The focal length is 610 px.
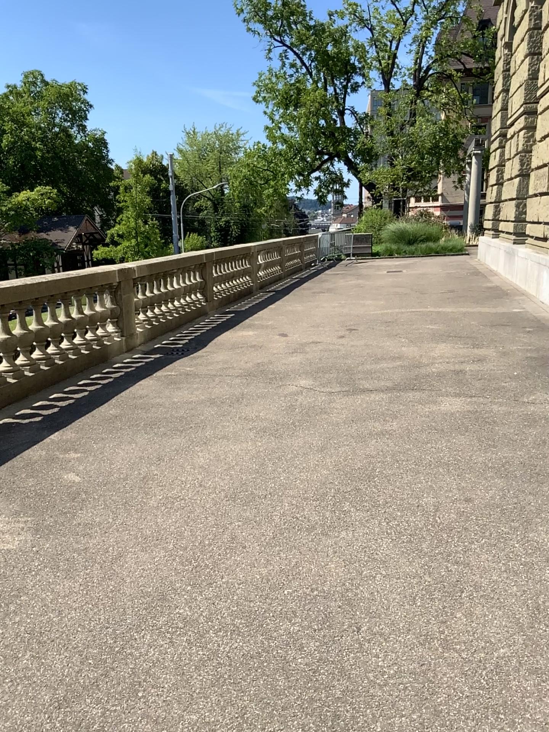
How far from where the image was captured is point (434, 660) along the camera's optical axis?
2.08 metres

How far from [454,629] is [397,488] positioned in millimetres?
1205

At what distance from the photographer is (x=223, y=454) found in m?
4.00

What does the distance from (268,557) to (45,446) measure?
7.83ft

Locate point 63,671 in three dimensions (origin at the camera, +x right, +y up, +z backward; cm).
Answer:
(-73, -109, -210)

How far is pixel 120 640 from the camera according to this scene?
2.25 metres

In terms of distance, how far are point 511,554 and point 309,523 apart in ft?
3.12

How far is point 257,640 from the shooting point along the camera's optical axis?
2.21 m

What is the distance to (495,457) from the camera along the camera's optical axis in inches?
147

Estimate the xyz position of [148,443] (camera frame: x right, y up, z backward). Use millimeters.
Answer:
(-883, -604, -4312)

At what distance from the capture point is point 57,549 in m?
2.93

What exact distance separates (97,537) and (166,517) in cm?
36

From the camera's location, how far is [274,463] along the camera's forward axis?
12.6 feet

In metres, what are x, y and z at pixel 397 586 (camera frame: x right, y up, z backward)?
(0.51, -0.93, -2.49)

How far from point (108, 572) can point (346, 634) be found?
1.11m

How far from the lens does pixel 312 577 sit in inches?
101

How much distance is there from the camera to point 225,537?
2941 millimetres
